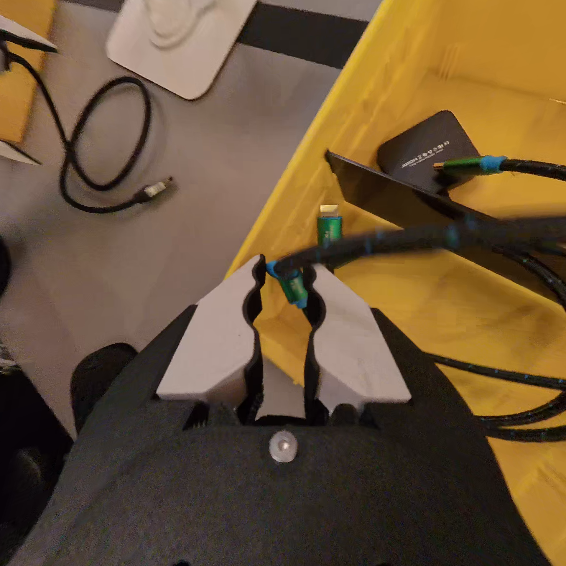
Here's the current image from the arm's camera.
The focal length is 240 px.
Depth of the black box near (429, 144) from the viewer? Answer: Approx. 19.2 centimetres
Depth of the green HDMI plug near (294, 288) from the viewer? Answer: Approx. 17.3 centimetres
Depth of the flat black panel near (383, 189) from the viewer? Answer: Approx. 15.7 centimetres
